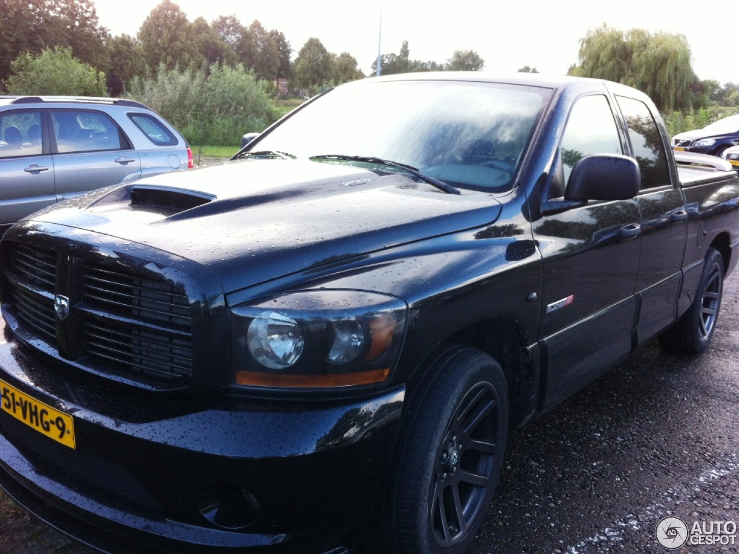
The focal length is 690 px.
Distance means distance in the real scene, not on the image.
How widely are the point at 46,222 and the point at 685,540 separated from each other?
2693 millimetres

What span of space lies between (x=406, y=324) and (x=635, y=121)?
2.46 m

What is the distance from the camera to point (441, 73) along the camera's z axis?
3.58 m

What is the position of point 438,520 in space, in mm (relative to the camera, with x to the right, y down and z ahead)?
(234, 824, 2330)

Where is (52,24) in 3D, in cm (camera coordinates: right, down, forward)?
(-1756, -1398, 3810)

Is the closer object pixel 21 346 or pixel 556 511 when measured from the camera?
pixel 21 346

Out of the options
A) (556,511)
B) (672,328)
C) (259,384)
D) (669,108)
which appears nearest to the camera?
(259,384)

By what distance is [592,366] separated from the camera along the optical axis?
3218 mm

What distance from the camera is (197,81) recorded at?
25.1 metres

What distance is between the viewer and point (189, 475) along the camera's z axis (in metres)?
1.83

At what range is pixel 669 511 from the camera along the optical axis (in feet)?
9.58

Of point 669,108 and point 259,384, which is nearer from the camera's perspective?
point 259,384

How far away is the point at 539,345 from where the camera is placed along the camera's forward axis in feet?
9.05

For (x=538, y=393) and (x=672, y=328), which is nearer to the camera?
(x=538, y=393)

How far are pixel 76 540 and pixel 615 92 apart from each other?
3.26 metres

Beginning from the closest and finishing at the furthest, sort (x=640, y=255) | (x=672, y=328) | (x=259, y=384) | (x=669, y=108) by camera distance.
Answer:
(x=259, y=384), (x=640, y=255), (x=672, y=328), (x=669, y=108)

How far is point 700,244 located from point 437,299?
2.95 m

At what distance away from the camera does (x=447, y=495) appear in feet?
7.84

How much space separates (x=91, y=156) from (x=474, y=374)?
6.53m

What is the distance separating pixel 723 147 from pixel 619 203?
1659 centimetres

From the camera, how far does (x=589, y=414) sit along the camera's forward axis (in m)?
3.89

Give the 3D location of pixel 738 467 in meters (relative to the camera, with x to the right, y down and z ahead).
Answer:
(1.79, 0.93, 3.34)

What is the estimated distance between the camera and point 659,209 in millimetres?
3677
